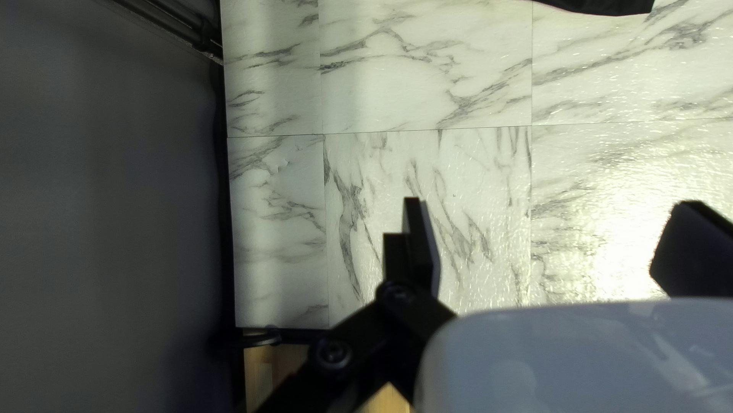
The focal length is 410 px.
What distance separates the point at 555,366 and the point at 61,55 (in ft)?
1.633

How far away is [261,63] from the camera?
2.100 ft

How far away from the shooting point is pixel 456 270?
24.65 inches

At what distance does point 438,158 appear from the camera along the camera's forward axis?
61.6 cm

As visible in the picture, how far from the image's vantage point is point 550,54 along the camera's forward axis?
1.906 feet

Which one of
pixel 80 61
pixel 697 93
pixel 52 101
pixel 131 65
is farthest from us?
pixel 697 93

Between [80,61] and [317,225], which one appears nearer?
[80,61]

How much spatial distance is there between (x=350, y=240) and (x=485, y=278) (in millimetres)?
213

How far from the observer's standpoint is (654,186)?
576mm

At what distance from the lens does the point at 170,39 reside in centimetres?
55.9

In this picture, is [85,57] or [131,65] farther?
[131,65]

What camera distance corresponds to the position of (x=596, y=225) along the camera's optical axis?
59.2 cm

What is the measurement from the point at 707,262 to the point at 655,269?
0.082ft

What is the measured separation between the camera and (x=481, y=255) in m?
0.619

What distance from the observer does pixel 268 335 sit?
2.137 feet

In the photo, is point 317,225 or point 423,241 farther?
point 317,225

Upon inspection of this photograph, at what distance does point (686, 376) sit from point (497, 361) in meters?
0.028

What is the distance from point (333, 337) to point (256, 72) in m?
0.624

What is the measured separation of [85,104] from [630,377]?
1.674 ft

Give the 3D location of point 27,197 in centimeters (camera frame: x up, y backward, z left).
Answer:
(1.7, -36.3, 30.1)

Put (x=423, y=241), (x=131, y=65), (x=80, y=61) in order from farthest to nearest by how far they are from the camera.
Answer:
(x=131, y=65) → (x=80, y=61) → (x=423, y=241)

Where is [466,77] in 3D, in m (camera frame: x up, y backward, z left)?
(0.202, -0.600, -0.143)

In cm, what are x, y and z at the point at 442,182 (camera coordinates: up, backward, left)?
(5.1, -61.8, -11.1)
